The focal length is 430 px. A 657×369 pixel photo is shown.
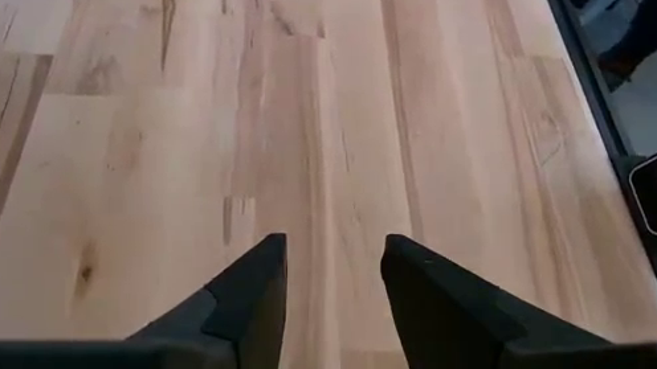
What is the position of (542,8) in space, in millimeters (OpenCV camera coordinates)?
(176, -146, 364)

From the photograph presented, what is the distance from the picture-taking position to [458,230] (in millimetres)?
253

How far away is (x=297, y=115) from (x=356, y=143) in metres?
0.041

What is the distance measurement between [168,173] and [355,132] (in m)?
0.115

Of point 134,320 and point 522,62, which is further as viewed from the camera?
point 522,62

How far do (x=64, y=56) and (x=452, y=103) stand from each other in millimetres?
255

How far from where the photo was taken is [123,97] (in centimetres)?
25.4

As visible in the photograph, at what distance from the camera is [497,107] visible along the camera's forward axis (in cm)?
30.3

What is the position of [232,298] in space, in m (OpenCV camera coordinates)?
(-0.016, 0.019, 0.069)

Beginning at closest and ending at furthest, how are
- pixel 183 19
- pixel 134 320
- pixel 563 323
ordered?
pixel 563 323 → pixel 134 320 → pixel 183 19

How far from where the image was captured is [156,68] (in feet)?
0.878

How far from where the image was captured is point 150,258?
21.4cm

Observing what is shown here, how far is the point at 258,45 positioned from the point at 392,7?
4.45 inches

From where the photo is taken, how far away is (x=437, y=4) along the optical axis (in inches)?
13.50

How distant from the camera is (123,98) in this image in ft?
0.830

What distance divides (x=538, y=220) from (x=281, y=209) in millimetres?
155

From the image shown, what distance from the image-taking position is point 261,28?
11.74 inches

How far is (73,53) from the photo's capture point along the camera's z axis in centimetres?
26.1

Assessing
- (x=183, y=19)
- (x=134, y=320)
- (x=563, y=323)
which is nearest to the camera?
(x=563, y=323)

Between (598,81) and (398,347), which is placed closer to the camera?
(398,347)

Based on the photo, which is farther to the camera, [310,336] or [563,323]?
[310,336]

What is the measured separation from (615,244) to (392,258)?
0.765ft

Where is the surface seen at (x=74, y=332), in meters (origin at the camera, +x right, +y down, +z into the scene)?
(-0.119, 0.069, 0.192)
